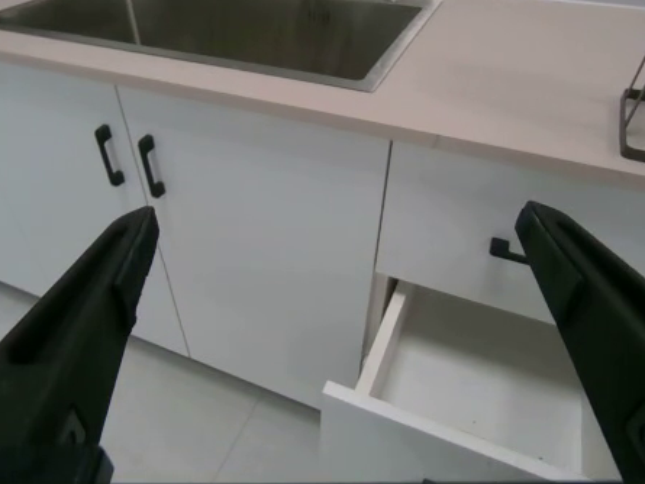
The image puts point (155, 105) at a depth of 599 mm.
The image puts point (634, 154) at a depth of 448 mm.
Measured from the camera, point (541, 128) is 495 mm away.
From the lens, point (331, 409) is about 525 mm away.
